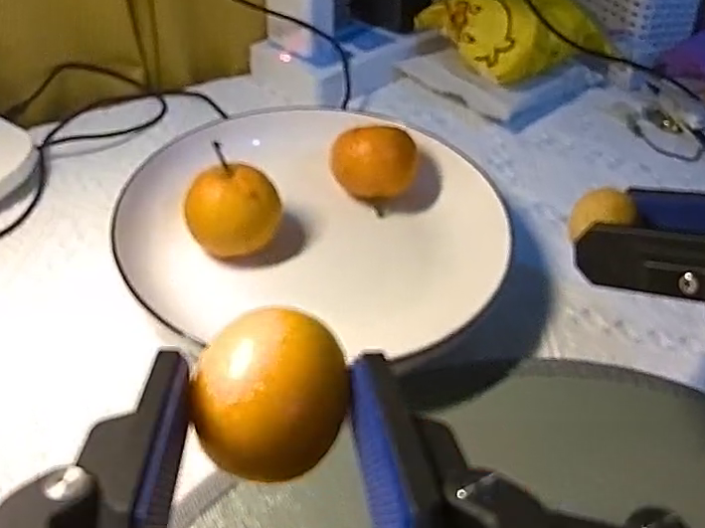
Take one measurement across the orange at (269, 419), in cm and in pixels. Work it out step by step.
Physical size ≈ 3.4 cm
Edges: (269, 308), (269, 481)
Size in the image = 481 − 308 = 173 px
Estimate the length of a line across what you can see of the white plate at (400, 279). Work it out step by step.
Physical size ≈ 17.4 cm
Edges: (115, 212), (512, 249)
Size in the image = √((512 − 115)² + (249 − 212)²) = 399 px
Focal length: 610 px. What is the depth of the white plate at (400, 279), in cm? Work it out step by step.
Depth = focal length × physical size ÷ size in the image = 610 × 17.4 ÷ 399 = 26.6 cm
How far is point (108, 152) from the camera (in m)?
0.358
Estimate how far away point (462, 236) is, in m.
0.275
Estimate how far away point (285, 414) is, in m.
0.107
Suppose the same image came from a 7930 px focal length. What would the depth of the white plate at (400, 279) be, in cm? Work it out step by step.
Depth = focal length × physical size ÷ size in the image = 7930 × 17.4 ÷ 399 = 345.8 cm
